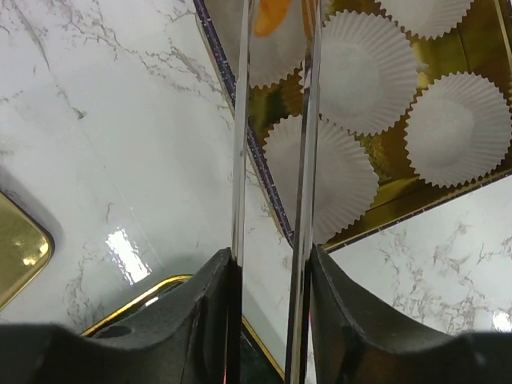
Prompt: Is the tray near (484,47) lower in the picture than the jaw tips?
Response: no

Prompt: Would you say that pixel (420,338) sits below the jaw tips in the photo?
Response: yes

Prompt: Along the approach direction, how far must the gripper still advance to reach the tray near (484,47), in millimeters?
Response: 158 mm

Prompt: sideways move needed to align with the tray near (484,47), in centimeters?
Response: 13.8 cm to the right

